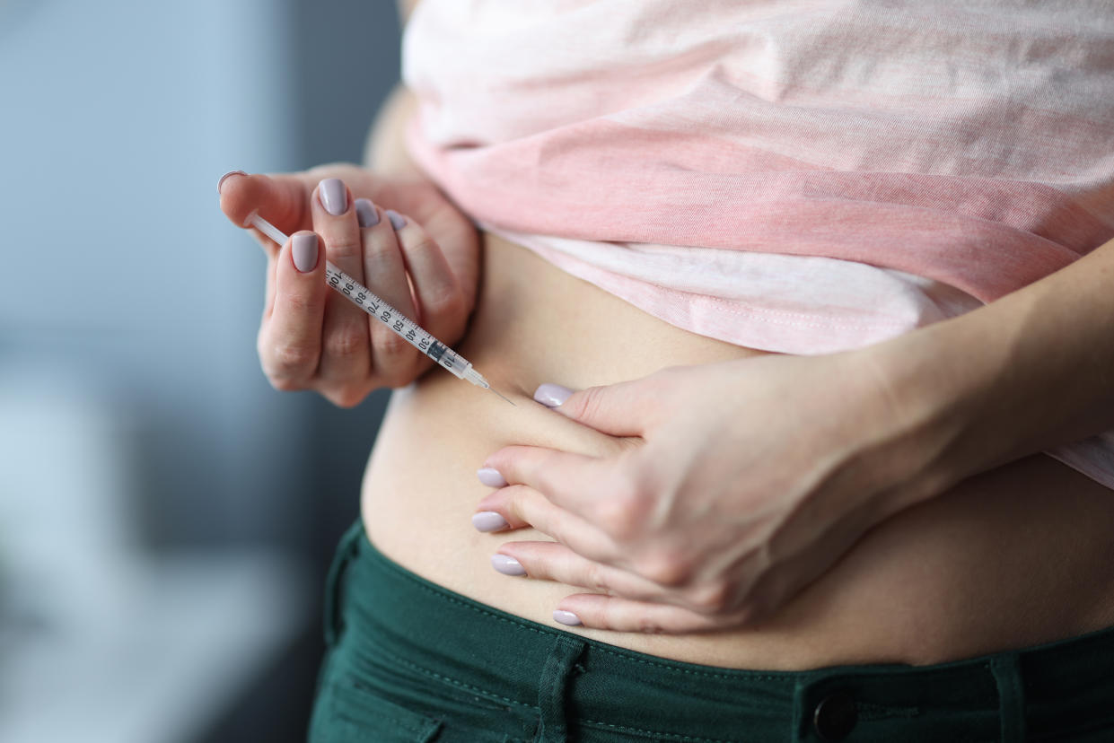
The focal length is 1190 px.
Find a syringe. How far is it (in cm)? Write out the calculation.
Location: (388, 314)
Opposite edges: (252, 216), (513, 404)
Size in the image = sqrt((513 - 252)^2 + (404 - 216)^2) = 322 px
True size ≈ 10.5 cm
Distance = focal length * true size / size in the image = 1190 * 10.5 / 322 = 38.8 cm
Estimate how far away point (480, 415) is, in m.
0.40
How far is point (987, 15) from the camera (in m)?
0.35
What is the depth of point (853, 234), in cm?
34.8
